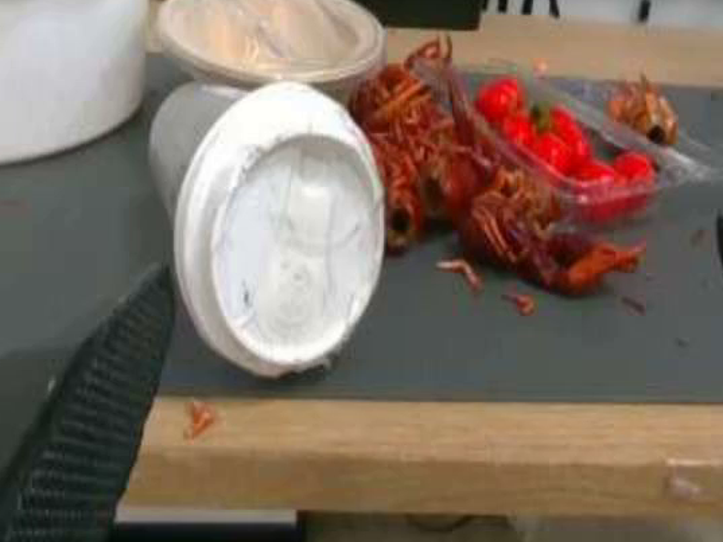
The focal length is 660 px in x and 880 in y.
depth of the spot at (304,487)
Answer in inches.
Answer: Roughly 9.7in.
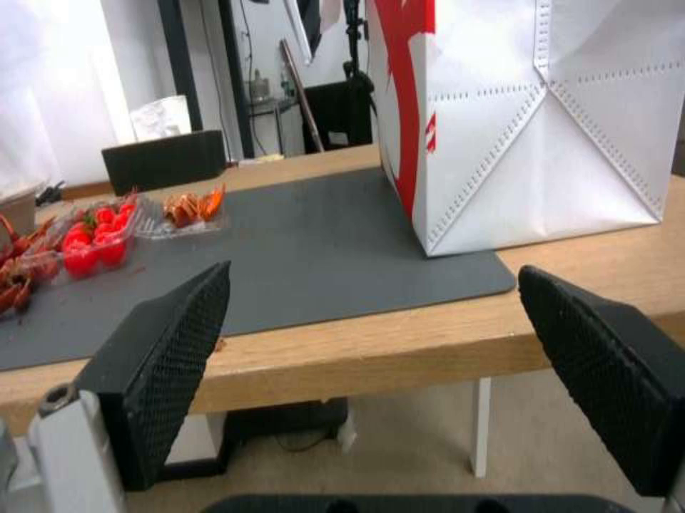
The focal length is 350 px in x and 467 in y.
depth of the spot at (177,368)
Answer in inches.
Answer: Roughly 3.3in.
